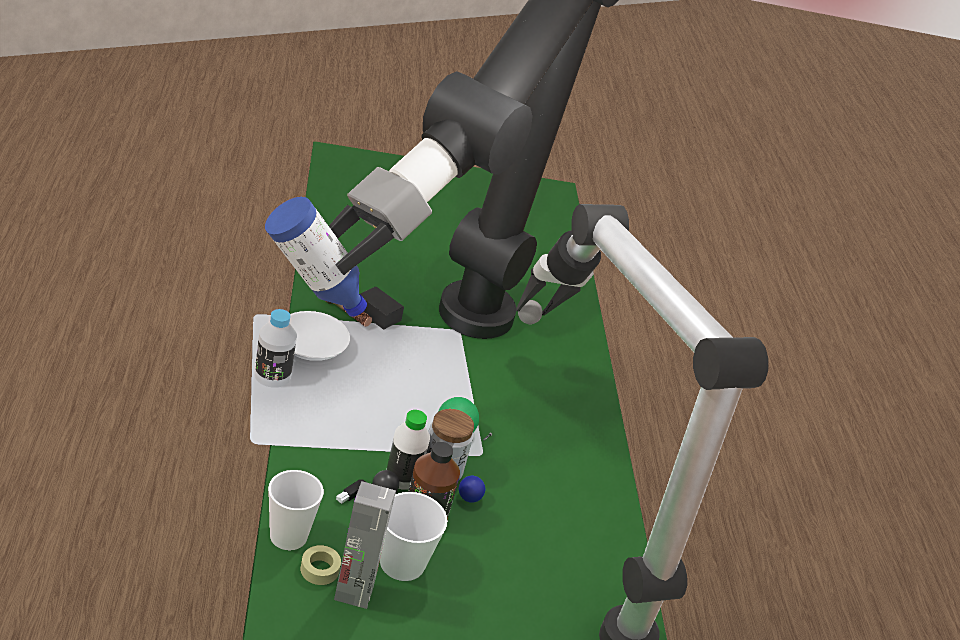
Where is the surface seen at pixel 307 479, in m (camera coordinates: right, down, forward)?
(-0.237, 0.219, 1.615)

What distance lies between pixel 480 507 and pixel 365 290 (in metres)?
0.54

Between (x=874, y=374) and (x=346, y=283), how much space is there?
257.3cm

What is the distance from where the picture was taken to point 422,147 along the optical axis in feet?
5.22

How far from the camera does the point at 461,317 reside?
2.06m

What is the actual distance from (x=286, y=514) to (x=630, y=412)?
1865mm

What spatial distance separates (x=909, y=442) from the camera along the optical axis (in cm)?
345.8

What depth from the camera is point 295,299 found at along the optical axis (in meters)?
2.06

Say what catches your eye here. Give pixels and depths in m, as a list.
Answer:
- cup (413, 525): 1.647 m

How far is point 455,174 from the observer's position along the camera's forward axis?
63.44 inches

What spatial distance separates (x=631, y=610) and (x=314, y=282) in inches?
23.66

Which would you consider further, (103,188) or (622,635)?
(103,188)

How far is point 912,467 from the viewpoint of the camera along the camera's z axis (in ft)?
11.05

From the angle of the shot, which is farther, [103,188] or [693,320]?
[103,188]

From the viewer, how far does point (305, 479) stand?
1616mm

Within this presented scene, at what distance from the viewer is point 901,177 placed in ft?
15.96

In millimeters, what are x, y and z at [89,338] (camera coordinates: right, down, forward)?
(-1022, 48, 3081)
